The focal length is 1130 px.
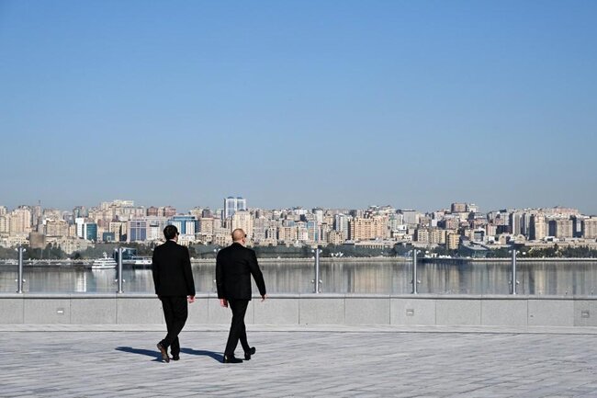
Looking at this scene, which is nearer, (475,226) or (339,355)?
(339,355)

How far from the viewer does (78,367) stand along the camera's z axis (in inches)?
482

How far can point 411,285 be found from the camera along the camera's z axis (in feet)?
62.9

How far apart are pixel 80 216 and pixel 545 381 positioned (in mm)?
18422

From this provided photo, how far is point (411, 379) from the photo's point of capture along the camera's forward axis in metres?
11.2

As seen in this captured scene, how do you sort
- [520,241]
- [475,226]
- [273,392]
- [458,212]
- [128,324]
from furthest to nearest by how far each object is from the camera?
[458,212] → [475,226] → [520,241] → [128,324] → [273,392]

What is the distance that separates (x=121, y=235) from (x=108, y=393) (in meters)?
13.2

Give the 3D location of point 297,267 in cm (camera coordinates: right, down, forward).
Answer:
(-2, 121, 1975)

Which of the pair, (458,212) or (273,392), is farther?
(458,212)

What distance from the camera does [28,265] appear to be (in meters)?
19.4

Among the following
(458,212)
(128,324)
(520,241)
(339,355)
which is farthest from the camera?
(458,212)

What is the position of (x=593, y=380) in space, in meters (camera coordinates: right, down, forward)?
(2.91, 1.79, 11.13)

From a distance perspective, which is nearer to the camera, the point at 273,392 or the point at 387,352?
the point at 273,392

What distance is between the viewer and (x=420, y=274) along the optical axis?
19.3 m

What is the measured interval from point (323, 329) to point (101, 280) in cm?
410

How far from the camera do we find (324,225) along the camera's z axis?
26.6m

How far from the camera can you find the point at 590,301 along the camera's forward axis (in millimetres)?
18469

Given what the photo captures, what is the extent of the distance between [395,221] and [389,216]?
3.82 meters

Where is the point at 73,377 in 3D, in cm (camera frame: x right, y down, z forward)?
(-225, 178, 1129)

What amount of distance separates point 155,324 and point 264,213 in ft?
42.1

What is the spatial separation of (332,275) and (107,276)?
385cm

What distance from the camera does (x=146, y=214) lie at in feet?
112

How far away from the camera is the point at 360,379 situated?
11.2 metres
